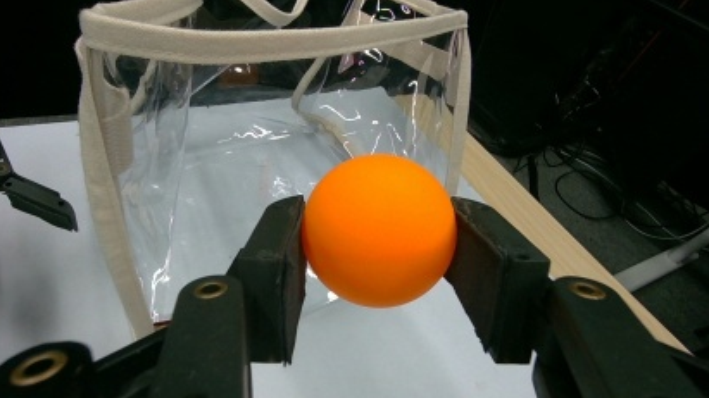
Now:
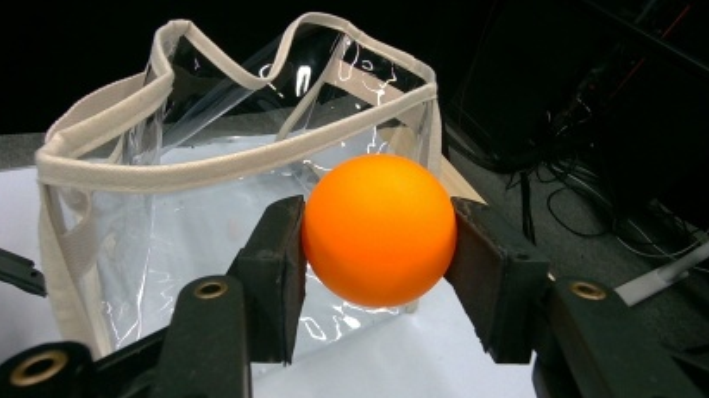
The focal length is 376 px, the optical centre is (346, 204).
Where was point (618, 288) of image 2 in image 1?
[628, 270]
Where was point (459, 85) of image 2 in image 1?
hidden
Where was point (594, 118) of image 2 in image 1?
[602, 101]
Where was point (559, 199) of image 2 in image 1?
[567, 182]
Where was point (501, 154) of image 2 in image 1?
[508, 138]
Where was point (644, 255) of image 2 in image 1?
[653, 238]
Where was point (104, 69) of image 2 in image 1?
hidden
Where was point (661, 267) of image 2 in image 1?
[671, 249]
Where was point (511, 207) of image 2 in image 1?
hidden
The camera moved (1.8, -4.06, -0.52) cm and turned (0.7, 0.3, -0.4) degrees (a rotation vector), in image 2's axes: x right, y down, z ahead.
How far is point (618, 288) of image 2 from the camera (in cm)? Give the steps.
Same point in image 1: (628, 270)
Lens distortion: small
Without the rotation = (628, 270) rotated by (-0.7, -0.3, 0.4) degrees = (625, 276)
Shift in y = 276 - 288 = -12 px
Pixels from centre = 276 - 204 = 72 px
Depth = (focal length * move down - pixels from centre * move ahead) / shift = (376 * (-4.06) - 72 * (-0.52)) / (-12) = (-1526.56 - (-37.44)) / (-12) = -1489.12 / (-12) = 124.1 cm
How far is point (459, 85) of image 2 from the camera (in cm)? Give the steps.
Same point in image 1: hidden, so can't triangulate
Depth ≈ 147.2 cm
